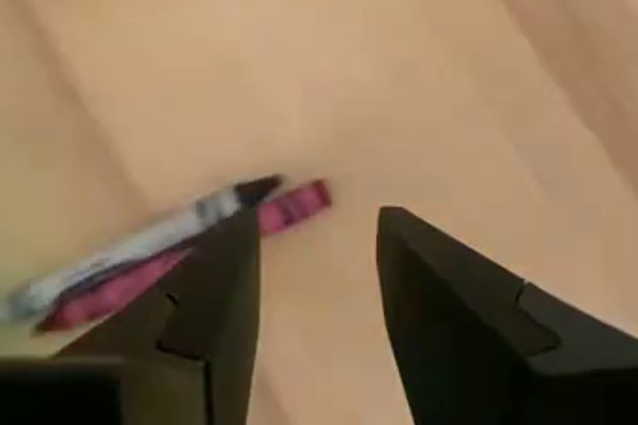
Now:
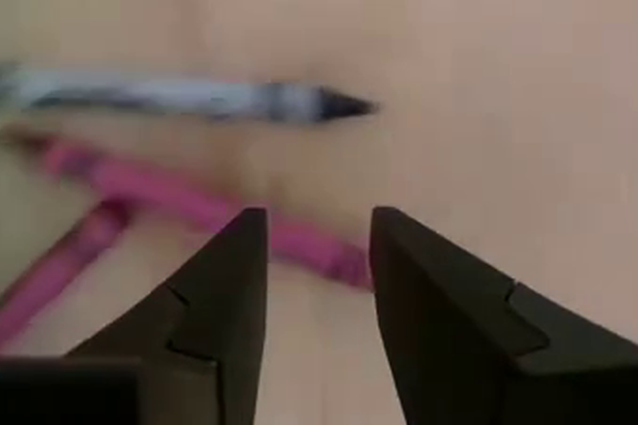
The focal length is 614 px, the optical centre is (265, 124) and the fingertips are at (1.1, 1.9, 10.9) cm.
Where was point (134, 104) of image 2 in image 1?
[116, 266]
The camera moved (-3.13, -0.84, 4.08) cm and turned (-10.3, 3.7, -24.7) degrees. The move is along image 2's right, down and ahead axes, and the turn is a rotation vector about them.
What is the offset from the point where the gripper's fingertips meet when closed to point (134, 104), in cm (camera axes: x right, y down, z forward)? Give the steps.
Match in image 1: (116, 266)
Lens distortion: small
Corrected for the turn = (116, 266) rotated by (10.3, -3.7, 24.7) degrees = (54, 75)
Parallax in x = 54 − 134 = -80 px
Pixels from centre = 54 − 265 = -211 px
Depth = (focal length × move right − pixels from centre × move ahead) ÷ parallax = (614 × (-3.13) − (-211) × 4.08) ÷ (-80) = (-1921.82 − (-860.88)) ÷ (-80) = -1060.94 ÷ (-80) = 13.3 cm
Right of the camera = (x − centre x) × depth ÷ focal length = (134 − 265) × 13.3 ÷ 614 = -2.8 cm
Down from the camera = (y − centre y) × depth ÷ focal length = (104 − 124) × 13.3 ÷ 614 = -0.4 cm
From the fingertips = (right, down, depth) − fingertips = (-2.8, -0.4, 13.3) − (1.1, 1.9, 10.9) = (-3.9, -2.3, 2.4) cm
Is that point where the fingertips would close? no
